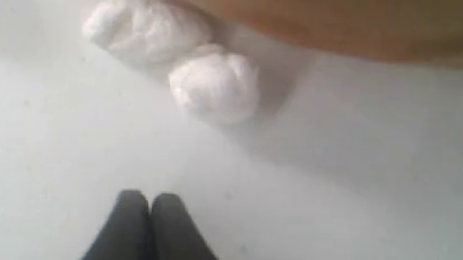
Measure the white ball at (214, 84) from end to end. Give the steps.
True size ≈ 2.0 cm
Edges: (175, 68), (258, 102)
Apparent size = √((258 - 175)² + (102 - 68)²) = 90 px
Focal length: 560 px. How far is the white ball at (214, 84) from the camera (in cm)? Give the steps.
Distance = focal length × true size / apparent size = 560 × 2.0 / 90 = 12.4 cm
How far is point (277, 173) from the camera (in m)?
0.13
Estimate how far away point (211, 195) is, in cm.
12.8
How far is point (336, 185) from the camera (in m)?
0.12
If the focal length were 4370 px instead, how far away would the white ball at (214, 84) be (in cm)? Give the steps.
Distance = focal length × true size / apparent size = 4370 × 2.0 / 90 = 97.1 cm
